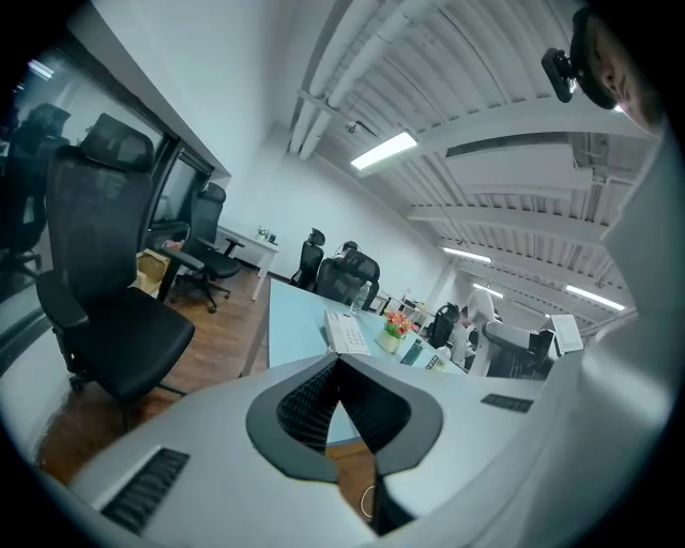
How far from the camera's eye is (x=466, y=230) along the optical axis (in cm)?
354.1

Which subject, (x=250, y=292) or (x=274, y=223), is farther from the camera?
(x=274, y=223)

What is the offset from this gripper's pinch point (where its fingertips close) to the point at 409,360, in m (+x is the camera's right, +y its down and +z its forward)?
(0.287, 0.321, 0.507)

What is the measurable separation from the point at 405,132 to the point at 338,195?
205.2 centimetres

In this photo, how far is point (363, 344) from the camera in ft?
1.974

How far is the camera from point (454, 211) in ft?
9.538

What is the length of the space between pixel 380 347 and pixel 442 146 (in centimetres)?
220.4

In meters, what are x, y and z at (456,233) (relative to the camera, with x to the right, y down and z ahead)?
(3.267, -1.125, 3.939)

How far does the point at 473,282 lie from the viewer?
4.862 metres

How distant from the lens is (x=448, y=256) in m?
5.017

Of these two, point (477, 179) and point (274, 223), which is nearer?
point (477, 179)

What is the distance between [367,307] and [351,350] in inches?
29.59

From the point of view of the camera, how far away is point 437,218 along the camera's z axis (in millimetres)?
3277

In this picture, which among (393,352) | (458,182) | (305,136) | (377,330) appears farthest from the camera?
(305,136)

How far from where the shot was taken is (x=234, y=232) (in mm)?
1680

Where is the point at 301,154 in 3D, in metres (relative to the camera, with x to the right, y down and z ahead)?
(-0.736, -2.217, 2.568)

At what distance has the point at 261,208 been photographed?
102.95 inches

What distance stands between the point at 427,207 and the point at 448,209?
1.977 feet

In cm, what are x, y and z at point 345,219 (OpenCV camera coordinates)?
(9.1, -113.8, 332.4)

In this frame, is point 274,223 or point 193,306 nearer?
point 193,306

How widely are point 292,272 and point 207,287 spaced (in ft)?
5.871

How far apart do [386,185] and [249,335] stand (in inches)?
155.64

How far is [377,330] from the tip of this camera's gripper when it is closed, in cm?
90.5

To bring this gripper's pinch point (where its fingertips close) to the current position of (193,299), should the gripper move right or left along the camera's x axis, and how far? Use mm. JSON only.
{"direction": "left", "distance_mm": 1500}

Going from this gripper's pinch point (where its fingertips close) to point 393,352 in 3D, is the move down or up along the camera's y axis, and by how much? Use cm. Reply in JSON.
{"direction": "down", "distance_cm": 33.1}

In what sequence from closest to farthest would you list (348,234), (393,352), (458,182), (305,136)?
(393,352) → (458,182) → (305,136) → (348,234)

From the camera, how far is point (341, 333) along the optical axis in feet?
1.929
